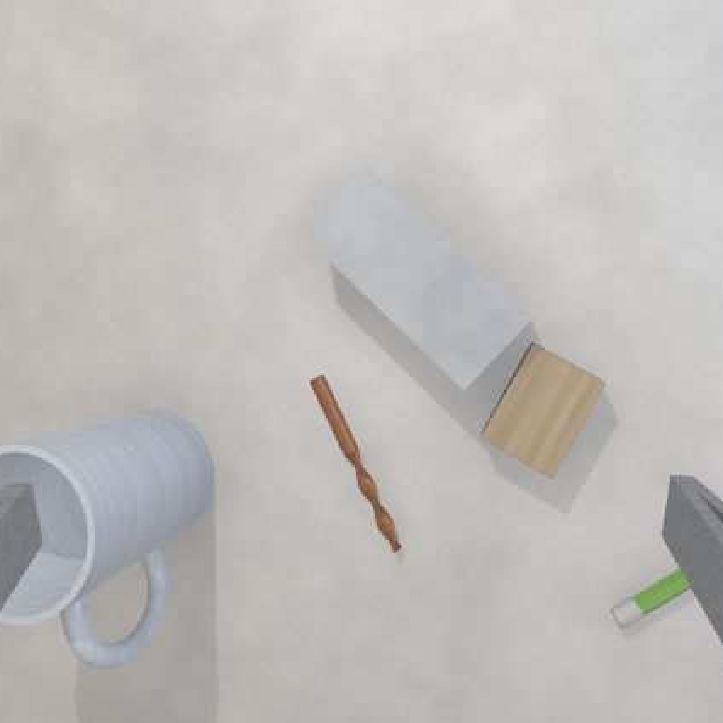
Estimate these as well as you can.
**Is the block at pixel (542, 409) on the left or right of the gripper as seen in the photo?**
right

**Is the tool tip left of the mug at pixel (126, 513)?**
no

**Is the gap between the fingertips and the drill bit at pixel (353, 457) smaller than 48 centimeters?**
yes

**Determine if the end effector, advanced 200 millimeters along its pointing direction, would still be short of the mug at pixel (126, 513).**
no

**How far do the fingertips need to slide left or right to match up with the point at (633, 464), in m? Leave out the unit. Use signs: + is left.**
-0.125

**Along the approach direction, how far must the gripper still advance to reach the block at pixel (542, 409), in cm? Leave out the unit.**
17.8

